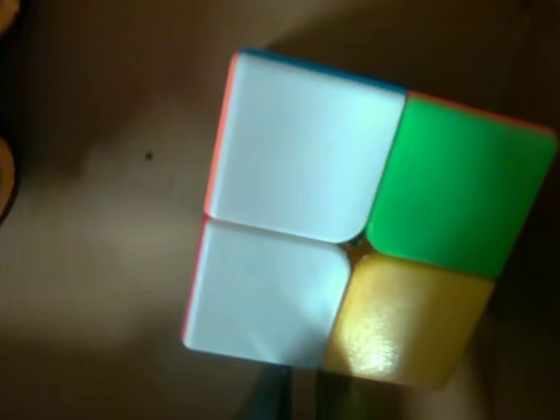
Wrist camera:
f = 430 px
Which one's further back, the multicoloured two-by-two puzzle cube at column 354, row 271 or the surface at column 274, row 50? The surface at column 274, row 50
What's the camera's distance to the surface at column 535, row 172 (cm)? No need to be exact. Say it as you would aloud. Seven centimetres
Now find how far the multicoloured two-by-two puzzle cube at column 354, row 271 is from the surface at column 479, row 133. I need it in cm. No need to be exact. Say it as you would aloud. Three centimetres
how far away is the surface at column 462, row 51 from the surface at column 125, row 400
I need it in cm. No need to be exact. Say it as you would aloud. Fourteen centimetres
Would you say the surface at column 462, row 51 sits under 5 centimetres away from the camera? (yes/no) No
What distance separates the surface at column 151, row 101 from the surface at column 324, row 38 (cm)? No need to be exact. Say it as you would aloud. Five centimetres
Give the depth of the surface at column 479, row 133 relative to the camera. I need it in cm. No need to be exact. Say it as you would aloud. Seven centimetres
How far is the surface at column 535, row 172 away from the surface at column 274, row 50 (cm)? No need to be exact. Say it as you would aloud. Six centimetres
